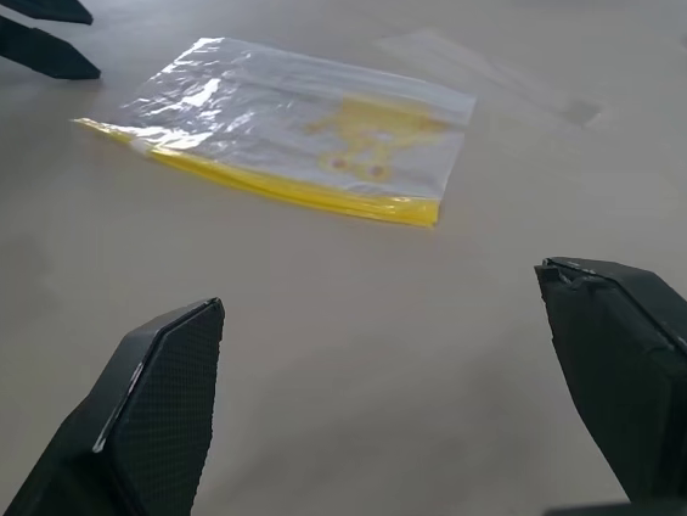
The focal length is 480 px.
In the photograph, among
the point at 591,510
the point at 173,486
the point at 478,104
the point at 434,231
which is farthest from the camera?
the point at 478,104

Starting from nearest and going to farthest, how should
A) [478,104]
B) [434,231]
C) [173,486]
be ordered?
[173,486] < [434,231] < [478,104]

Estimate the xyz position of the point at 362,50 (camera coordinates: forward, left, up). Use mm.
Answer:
(334, -14, 146)

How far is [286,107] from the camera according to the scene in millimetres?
280

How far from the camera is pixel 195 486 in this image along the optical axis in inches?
3.15

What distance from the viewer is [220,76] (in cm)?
29.4

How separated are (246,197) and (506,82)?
0.208 meters

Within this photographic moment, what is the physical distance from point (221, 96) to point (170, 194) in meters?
0.085

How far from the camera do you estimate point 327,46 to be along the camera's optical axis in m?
0.332

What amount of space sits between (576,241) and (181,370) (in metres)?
0.204

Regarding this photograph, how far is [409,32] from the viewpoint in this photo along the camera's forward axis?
36.3 cm

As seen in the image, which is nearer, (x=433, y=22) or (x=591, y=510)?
(x=591, y=510)

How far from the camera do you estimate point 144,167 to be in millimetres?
236

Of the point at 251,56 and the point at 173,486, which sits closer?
the point at 173,486

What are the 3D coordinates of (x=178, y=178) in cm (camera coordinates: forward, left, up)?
(23.3, 8.1, 3.9)

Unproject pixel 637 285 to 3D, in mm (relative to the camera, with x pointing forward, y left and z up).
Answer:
(73, -45, -4)

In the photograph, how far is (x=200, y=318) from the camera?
91 millimetres

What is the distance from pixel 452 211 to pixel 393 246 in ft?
0.134

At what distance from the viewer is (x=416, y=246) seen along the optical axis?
0.715 ft

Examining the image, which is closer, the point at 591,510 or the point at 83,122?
the point at 591,510

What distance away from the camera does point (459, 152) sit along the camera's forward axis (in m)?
0.269

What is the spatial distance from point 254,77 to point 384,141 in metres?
0.097

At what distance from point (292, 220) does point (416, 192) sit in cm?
6.6
